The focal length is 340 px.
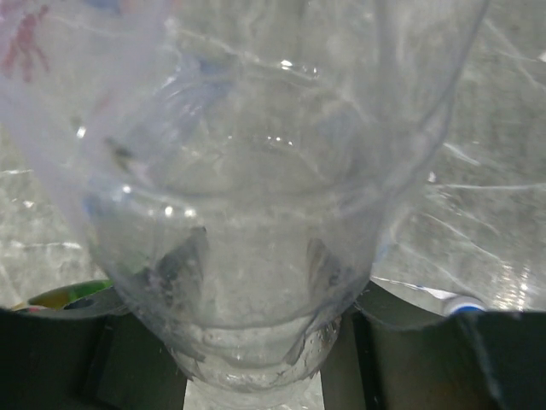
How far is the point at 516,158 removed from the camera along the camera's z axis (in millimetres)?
231

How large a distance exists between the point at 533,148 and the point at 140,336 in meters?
0.268

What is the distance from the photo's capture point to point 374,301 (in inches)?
3.19

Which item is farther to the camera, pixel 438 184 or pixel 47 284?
pixel 47 284

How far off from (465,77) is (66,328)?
28.3 centimetres

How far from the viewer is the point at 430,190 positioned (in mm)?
252

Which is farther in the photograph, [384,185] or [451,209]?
[384,185]

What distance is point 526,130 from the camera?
228 mm

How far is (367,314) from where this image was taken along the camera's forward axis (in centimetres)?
7.0

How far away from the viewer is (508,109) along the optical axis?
0.762ft

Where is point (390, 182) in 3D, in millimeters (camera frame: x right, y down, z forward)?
(107, -22, 301)

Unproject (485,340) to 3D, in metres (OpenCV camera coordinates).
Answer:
(0.021, 0.013, 0.032)

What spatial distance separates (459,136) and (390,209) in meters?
0.082

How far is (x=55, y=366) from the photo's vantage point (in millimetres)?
51

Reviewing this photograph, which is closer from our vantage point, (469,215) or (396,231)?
(469,215)

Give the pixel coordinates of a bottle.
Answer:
[256,257]

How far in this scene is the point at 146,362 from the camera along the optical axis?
0.256 ft
